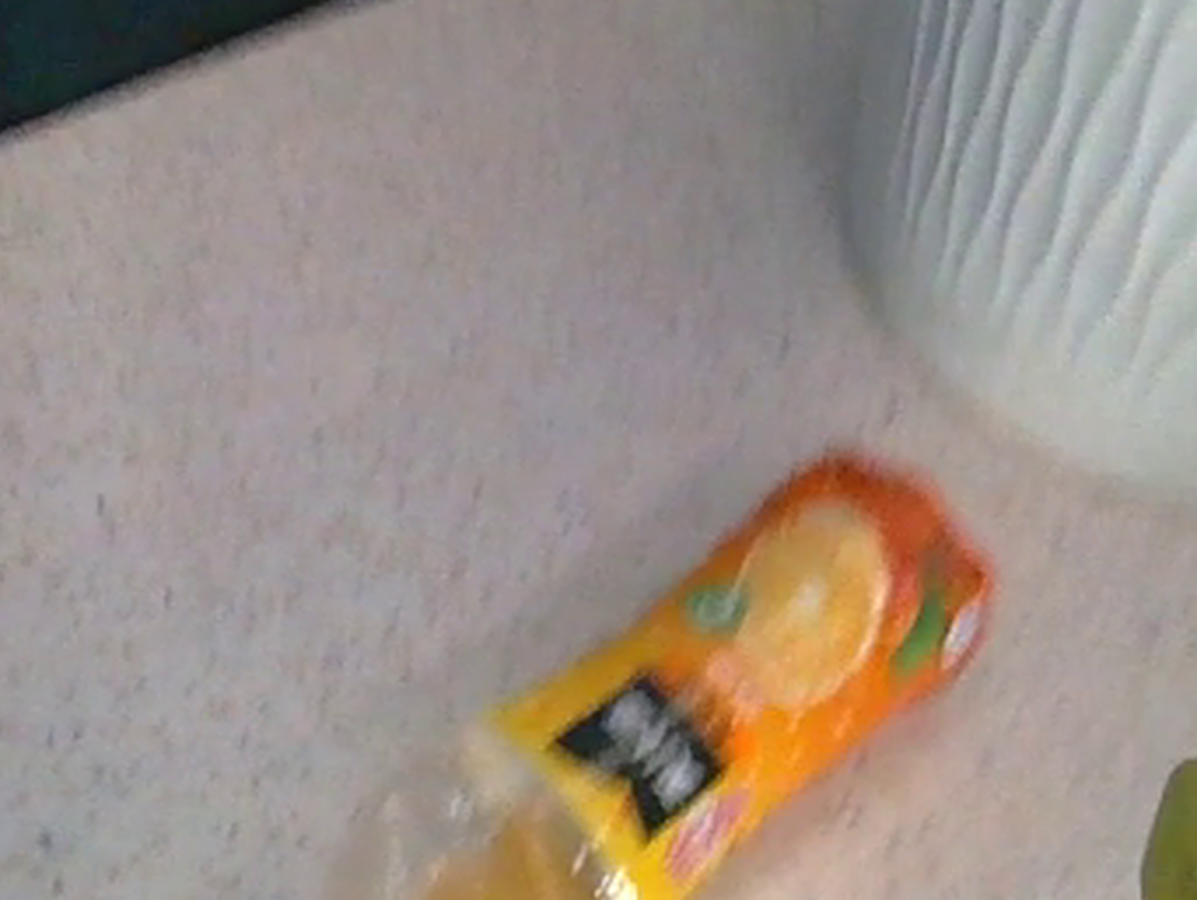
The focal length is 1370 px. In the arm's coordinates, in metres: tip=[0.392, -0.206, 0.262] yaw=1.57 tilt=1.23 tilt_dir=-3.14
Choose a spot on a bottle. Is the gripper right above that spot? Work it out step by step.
Bottle: pixel (684, 765)
Going straight down, the gripper lands: below the picture
Gap right in the picture: about 0.042 m
Gap up in the picture: about 0.094 m
Picture right, in the arm's axes = (cos(yaw), sin(yaw)) = (cos(1.57), sin(1.57)) = (0.001, 1.000)
Picture up, in the arm's axes = (-sin(yaw), cos(yaw)) = (-1.000, 0.001)
Move = gap right * picture right + gap up * picture up = 0.042 * (0.001, 1.000) + 0.094 * (-1.000, 0.001) = (-0.094, 0.042) m
New position = tip + move = (0.392, -0.206) + (-0.094, 0.042) = (0.298, -0.164) m
Length of the move = sqrt((-0.094)^2 + 0.042^2) = 0.103 m
Lined up (within 0.02 m)? 0.103 >= 0.02, so no
